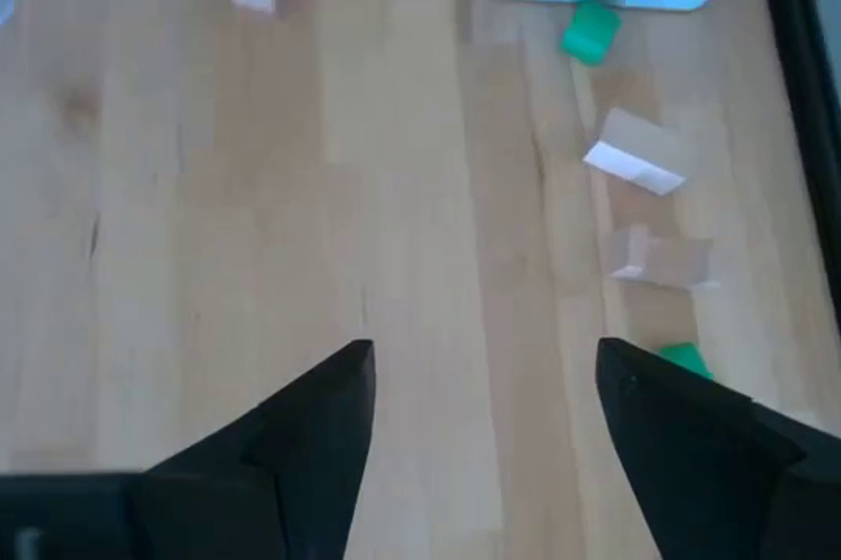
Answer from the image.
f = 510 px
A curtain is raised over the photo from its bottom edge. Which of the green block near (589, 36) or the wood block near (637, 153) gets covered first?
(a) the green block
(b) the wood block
(b) the wood block
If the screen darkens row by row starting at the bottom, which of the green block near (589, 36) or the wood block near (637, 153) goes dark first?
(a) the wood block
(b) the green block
(a) the wood block
